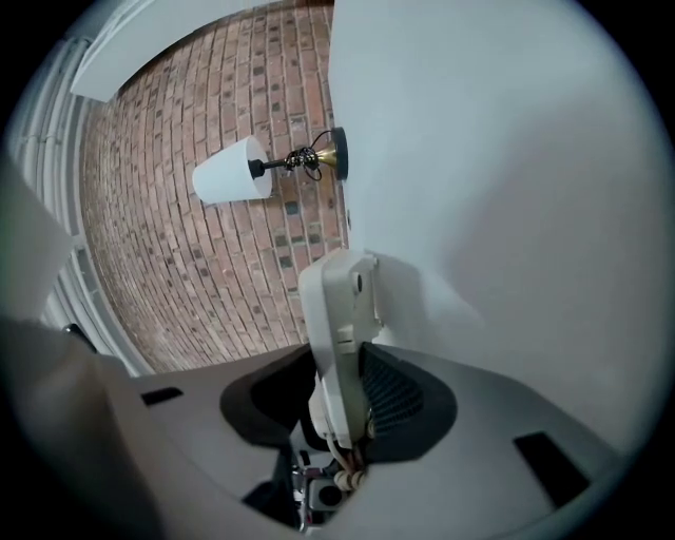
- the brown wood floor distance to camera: not in view
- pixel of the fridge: not in this picture
